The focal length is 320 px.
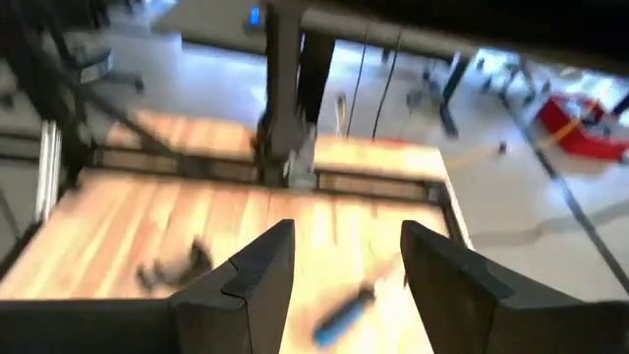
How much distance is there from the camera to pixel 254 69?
2.383 m

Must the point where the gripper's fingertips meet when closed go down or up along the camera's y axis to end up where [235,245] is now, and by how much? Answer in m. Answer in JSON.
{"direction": "down", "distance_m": 0.098}

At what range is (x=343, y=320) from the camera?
0.461m

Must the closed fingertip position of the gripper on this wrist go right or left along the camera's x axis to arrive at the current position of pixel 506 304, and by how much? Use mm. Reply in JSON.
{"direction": "right", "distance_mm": 23}

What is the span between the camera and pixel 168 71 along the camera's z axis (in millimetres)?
2175

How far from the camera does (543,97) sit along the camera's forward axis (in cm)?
282.4

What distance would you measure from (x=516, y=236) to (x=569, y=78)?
2.347 meters

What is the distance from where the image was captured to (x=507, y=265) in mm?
1594

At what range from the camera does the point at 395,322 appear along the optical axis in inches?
19.70

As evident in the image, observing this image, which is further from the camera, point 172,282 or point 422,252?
point 172,282

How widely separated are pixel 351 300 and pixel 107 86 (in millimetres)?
2136

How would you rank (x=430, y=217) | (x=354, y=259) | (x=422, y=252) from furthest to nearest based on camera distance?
(x=430, y=217) → (x=354, y=259) → (x=422, y=252)

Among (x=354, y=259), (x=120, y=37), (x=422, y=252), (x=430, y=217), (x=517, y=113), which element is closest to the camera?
(x=422, y=252)

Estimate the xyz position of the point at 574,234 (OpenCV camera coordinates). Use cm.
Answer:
(145.9, 32.5, 180.6)

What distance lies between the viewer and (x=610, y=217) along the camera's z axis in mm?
1951

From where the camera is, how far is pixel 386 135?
2.140m

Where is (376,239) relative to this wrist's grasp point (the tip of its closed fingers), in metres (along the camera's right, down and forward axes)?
(0.096, 0.098, 0.493)

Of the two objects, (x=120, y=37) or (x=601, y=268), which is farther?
(x=120, y=37)

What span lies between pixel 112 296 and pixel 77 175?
268 mm

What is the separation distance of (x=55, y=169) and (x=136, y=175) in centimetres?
12.2

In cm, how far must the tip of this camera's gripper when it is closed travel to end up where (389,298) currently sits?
46.7

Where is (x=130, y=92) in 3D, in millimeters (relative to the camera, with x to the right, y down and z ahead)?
(-1172, -523, 1938)

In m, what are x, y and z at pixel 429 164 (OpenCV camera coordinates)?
(0.265, -0.032, 0.769)

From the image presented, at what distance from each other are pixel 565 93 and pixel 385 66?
1507 mm

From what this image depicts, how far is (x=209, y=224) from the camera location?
567 millimetres

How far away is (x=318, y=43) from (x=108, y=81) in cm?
175.6

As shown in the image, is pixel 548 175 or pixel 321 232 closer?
pixel 321 232
